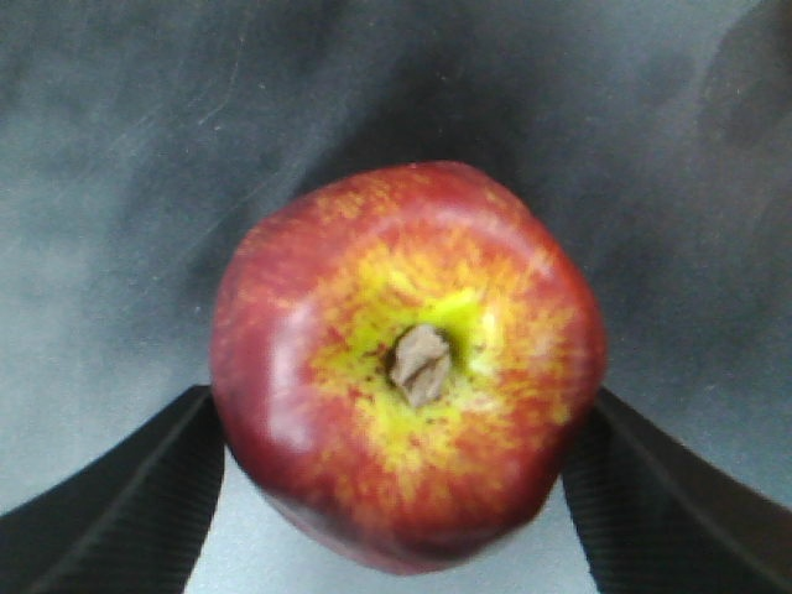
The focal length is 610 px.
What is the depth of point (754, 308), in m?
0.166
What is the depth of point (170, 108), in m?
0.167
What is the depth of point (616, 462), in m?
0.098
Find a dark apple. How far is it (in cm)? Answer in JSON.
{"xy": [408, 339], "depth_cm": 9.8}
